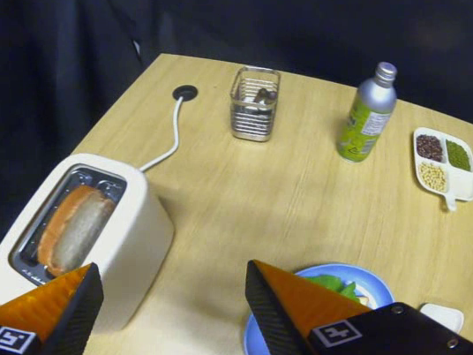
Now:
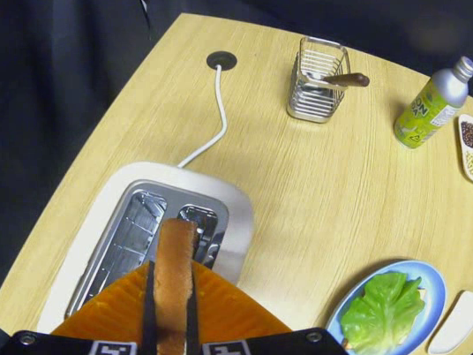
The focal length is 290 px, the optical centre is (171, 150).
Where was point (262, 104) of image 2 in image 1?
[212, 128]
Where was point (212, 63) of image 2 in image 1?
[176, 95]
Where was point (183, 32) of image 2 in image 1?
[158, 70]
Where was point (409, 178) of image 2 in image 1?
[349, 190]
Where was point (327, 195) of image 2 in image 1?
[259, 203]
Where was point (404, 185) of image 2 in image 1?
[343, 196]
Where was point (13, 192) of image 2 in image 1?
[12, 203]
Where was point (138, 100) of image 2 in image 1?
[113, 125]
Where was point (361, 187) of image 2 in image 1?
[294, 197]
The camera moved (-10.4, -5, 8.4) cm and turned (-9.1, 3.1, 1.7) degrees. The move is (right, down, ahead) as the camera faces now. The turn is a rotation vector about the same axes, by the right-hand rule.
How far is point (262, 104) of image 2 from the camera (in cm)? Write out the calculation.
Match in image 1: (212, 128)
Lens distortion: too large to triangulate
Estimated depth ≈ 45.5 cm
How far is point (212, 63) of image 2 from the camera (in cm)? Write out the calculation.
Match in image 1: (176, 95)
Lens distortion: too large to triangulate
Estimated depth ≈ 52.1 cm
